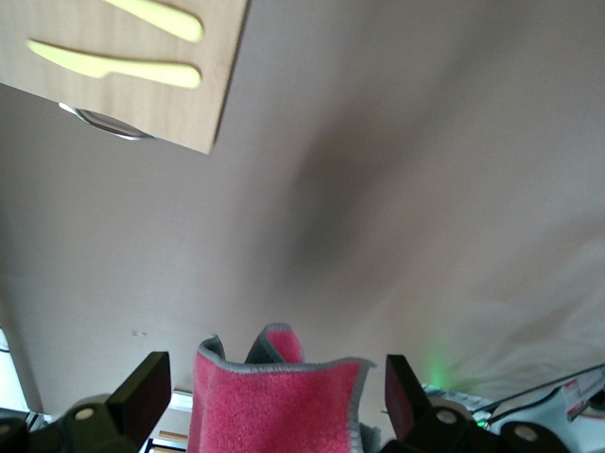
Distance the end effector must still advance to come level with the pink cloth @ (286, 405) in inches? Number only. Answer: 1.9
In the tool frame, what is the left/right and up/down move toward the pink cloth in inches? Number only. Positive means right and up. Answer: (0.0, -2.1)
